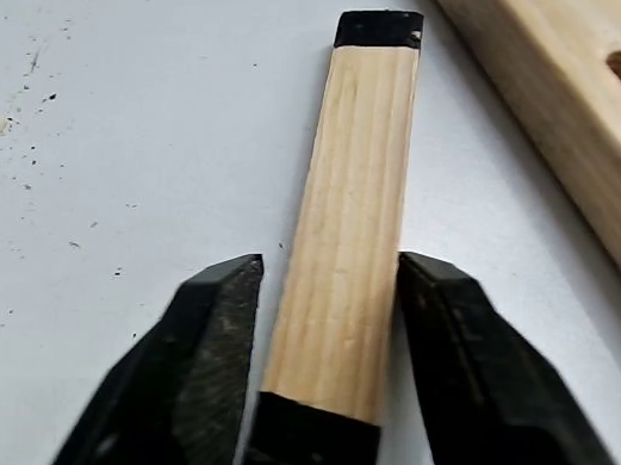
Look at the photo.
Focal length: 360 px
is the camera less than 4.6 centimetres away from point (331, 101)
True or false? False
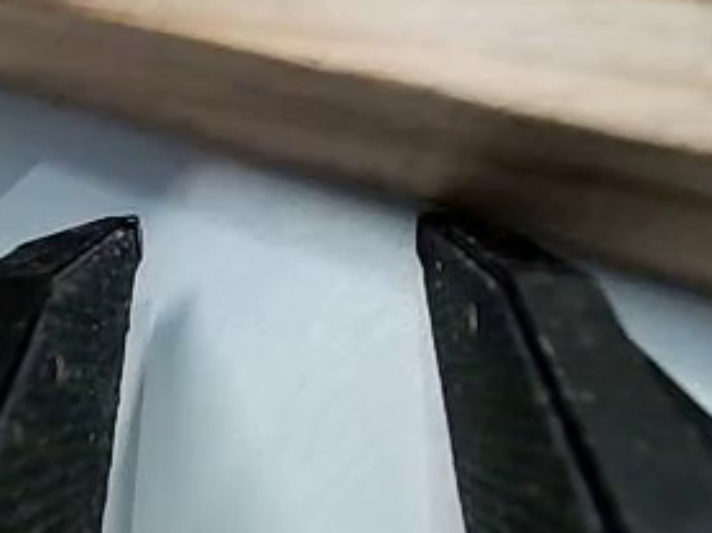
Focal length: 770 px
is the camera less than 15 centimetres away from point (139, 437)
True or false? True
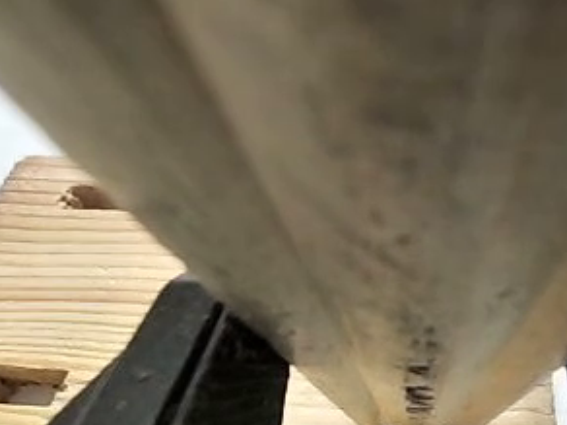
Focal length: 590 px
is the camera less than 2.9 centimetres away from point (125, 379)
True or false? False
